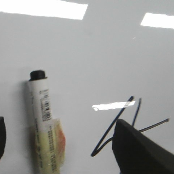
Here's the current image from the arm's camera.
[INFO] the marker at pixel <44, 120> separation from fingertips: 3.7 centimeters
